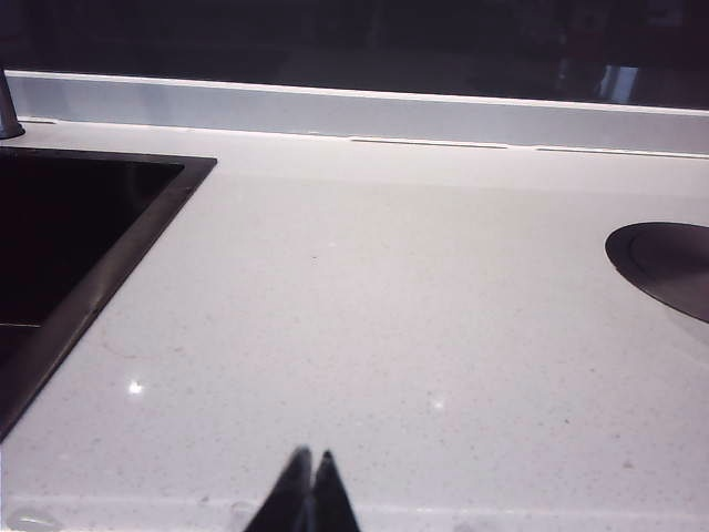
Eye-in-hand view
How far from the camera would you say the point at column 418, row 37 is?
62.6 centimeters
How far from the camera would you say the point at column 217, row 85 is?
63.2 centimeters
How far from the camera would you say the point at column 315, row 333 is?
28.4 centimeters
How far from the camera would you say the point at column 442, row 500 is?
19.7 centimeters
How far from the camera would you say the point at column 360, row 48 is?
63.4 centimeters
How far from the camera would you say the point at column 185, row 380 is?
24.6 centimeters
